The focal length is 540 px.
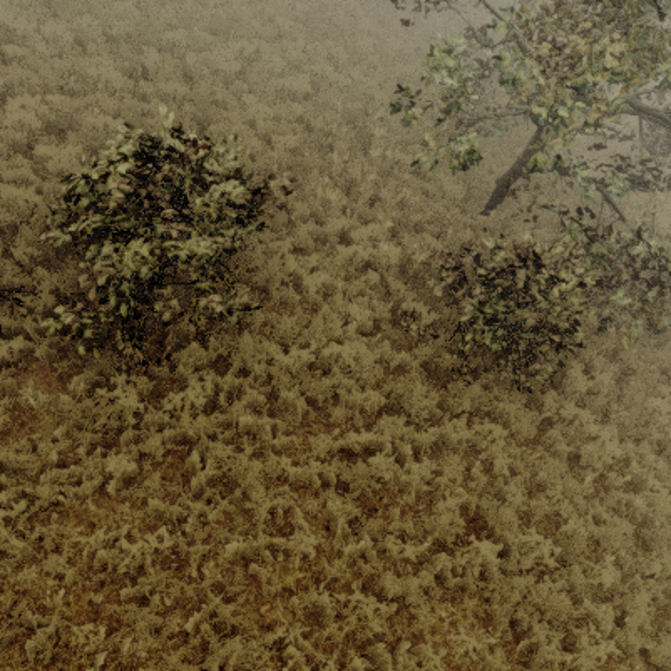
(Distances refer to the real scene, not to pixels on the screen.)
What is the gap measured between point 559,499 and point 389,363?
11.6 ft

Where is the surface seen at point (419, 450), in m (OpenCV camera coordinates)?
(1.33, 1.75, 8.24)

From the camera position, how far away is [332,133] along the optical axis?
12.6 meters

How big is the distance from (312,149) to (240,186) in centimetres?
633

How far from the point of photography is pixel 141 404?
704cm

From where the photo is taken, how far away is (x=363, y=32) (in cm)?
1782

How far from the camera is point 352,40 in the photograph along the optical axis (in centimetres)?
1570

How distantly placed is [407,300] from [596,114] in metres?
4.68

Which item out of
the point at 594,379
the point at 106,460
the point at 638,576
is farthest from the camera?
the point at 594,379

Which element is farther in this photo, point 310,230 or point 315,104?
point 315,104

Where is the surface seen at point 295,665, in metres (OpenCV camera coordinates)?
(-0.38, 3.56, 6.19)

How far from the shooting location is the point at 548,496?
8.28 metres

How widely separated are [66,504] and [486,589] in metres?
5.10

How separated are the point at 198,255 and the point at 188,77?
8611 mm

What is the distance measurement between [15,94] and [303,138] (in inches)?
215

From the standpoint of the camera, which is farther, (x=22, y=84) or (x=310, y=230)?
(x=22, y=84)

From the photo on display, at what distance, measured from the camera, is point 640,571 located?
775 centimetres

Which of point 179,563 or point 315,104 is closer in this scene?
point 179,563

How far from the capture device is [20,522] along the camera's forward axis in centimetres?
617

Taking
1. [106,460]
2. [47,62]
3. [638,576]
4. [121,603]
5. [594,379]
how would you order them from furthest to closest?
1. [47,62]
2. [594,379]
3. [638,576]
4. [106,460]
5. [121,603]

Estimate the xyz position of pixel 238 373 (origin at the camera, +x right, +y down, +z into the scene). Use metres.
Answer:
(-1.39, 0.55, 8.39)

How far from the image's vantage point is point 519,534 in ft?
23.4

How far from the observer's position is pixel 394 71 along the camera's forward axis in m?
15.6
